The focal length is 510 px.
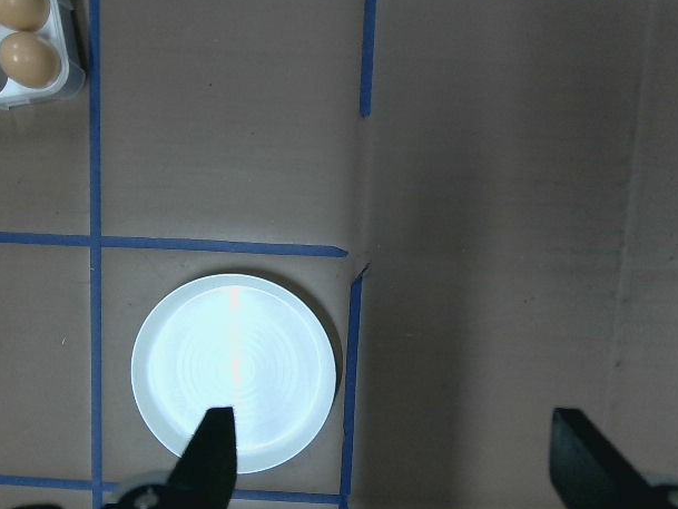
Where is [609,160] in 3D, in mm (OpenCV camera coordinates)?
(236, -82, 448)

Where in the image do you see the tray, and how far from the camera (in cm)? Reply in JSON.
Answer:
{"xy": [23, 93], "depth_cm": 42.4}

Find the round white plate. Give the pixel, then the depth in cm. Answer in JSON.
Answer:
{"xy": [235, 372], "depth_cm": 47.5}

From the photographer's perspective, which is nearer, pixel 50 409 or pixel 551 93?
pixel 551 93

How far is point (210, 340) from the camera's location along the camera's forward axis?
1.548ft

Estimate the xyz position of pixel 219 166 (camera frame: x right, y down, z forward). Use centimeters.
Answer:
(-10.6, -7.8, 45.8)

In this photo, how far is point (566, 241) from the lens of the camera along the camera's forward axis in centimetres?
45.7

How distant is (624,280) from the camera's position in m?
0.459

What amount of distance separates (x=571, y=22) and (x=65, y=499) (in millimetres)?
639

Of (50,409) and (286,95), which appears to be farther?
(50,409)

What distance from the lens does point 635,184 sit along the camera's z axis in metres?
0.449

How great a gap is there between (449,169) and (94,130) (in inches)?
12.46

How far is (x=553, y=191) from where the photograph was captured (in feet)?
1.483

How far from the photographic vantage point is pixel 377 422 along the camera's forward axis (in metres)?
0.481

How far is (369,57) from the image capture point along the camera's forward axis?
1.456ft

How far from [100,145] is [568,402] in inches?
19.05

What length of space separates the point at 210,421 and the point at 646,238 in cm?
44.7

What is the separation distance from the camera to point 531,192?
45.3cm
